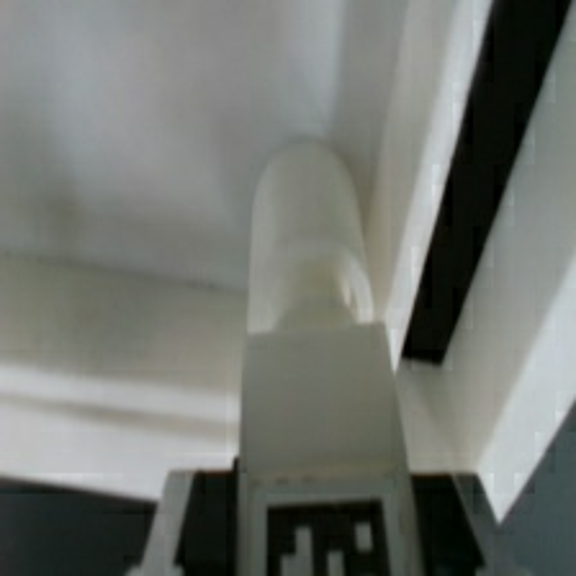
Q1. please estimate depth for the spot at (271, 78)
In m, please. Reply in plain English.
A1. The range from the camera to the spot at (271, 78) is 0.111 m.

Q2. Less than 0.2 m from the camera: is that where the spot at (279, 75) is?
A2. yes

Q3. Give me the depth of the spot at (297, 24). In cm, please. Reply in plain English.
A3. The spot at (297, 24) sits 10.6 cm from the camera.

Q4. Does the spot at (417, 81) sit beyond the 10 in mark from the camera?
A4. no

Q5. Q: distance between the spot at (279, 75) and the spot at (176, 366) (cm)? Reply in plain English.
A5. A straight line from the spot at (279, 75) to the spot at (176, 366) would be 5.8 cm long.

